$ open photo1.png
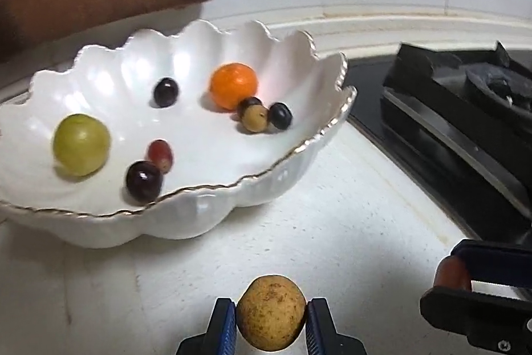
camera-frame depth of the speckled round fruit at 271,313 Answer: 4.4 inches.
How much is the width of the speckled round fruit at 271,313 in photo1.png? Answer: 0.9 inches.
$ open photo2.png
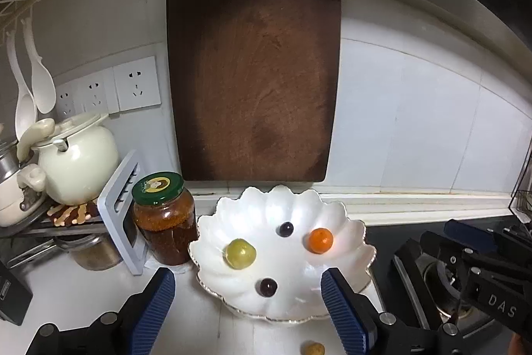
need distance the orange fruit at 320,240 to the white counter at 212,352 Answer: 9.8 inches.
